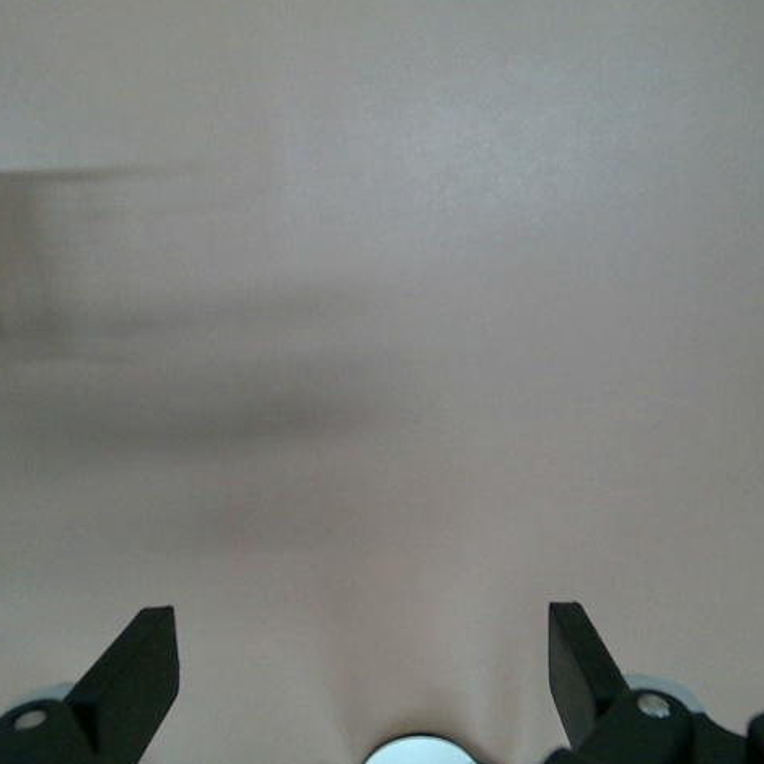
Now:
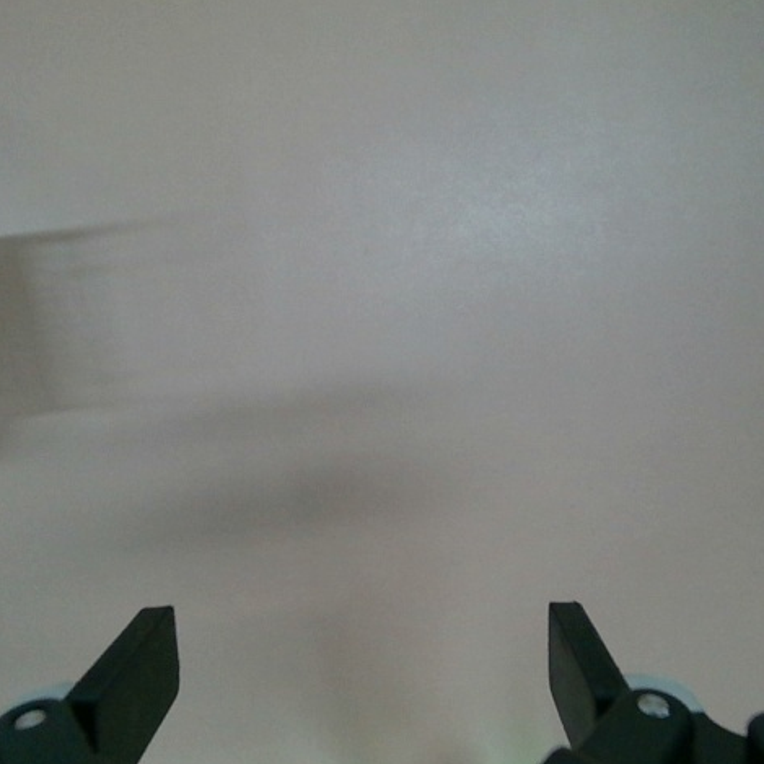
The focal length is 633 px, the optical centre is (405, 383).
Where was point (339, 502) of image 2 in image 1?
[350, 462]
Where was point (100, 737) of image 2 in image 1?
on the gripper
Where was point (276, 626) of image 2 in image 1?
[280, 576]
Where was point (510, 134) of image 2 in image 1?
[551, 103]
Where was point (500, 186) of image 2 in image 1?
[536, 157]
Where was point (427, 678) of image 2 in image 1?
[423, 629]
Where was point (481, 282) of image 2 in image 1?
[508, 254]
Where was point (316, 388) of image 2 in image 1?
[334, 350]
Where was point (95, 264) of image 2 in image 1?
[110, 208]
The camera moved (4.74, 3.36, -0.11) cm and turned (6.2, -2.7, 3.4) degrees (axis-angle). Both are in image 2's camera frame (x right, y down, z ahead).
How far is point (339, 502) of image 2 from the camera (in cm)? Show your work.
Same point in image 1: (350, 462)
Lens distortion: small
Corrected for the turn = (350, 462) rotated by (-6.2, 2.7, -3.4) degrees = (386, 535)
Shift in x = 386 - 339 = 47 px
Pixels from centre = 386 - 405 = -19 px
Depth = (focal length × move right - pixels from centre × move ahead) / shift = (633 × 4.74 - (-19) × (-0.11)) / 47 = (3000.42 - 2.09) / 47 = 2998.33 / 47 = 63.8 cm
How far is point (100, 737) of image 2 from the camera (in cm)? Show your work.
Same point in image 1: it moves with the camera, so can't triangulate
Depth by eye ≈ 11.4 cm
